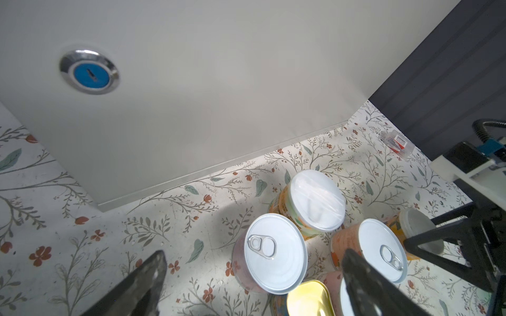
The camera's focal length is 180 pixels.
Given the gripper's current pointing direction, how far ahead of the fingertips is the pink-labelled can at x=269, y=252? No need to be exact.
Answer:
7 centimeters or so.
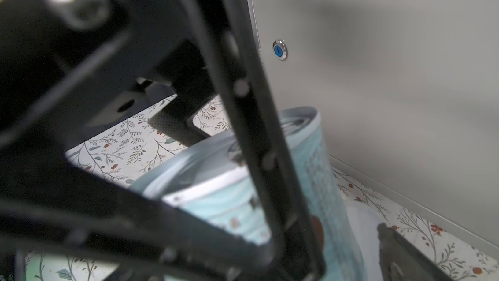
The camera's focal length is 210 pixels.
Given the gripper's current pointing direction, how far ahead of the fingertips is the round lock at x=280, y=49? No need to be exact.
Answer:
24 centimeters or so.
